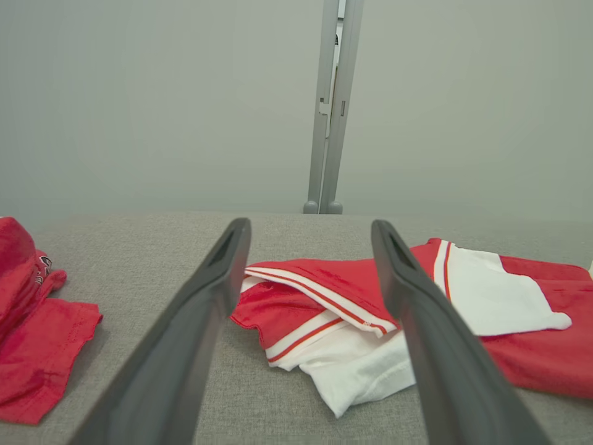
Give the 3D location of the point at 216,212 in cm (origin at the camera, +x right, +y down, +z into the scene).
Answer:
(-12.3, -1.5, 46.5)

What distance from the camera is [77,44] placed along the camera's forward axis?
1.888 ft

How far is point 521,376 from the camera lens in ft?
0.753

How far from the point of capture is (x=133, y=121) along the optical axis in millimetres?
662

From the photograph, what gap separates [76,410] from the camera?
0.663ft

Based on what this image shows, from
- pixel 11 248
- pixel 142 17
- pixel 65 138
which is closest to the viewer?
pixel 11 248

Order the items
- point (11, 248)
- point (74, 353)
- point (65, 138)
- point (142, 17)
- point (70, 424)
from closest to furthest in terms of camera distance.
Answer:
point (70, 424), point (74, 353), point (11, 248), point (142, 17), point (65, 138)

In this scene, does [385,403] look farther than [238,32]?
No

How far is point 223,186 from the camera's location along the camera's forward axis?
2.508ft

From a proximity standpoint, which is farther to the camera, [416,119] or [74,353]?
[416,119]

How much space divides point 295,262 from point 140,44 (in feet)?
1.962

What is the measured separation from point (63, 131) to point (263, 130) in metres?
0.441

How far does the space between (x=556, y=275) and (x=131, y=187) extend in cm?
82.0

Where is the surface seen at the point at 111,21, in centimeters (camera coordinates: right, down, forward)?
(-36.3, -39.5, 56.5)

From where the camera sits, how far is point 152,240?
1.245 feet

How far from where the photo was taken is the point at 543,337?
25.5 cm

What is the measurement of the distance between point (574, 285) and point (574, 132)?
0.753 metres

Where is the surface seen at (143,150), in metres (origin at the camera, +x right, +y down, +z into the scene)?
(-0.355, -0.168, 0.695)

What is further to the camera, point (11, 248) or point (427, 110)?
point (427, 110)

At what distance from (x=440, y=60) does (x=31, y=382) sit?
845 mm

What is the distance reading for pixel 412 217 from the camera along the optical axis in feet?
1.620

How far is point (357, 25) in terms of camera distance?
0.620 m

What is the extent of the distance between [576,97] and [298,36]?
748mm
